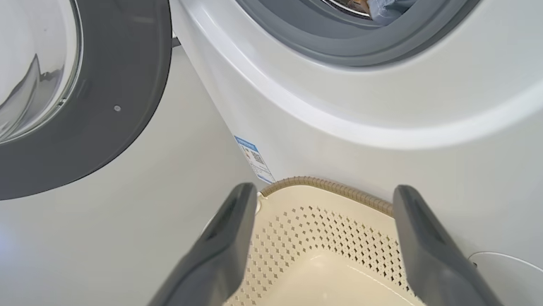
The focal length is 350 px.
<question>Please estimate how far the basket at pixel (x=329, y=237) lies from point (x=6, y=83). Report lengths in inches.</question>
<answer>16.2 in.</answer>
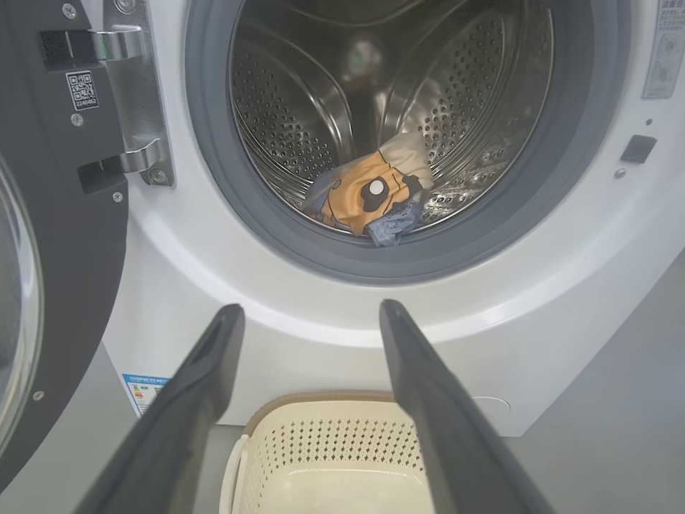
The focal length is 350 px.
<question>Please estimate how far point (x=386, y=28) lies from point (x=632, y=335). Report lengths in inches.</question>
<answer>30.3 in.</answer>
